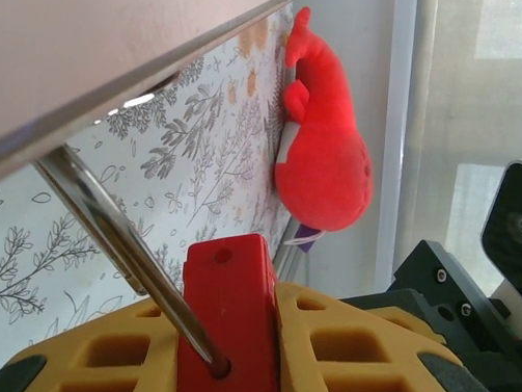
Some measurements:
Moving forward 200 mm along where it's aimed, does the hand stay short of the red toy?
yes
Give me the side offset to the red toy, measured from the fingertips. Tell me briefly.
From here, 93 mm to the right.
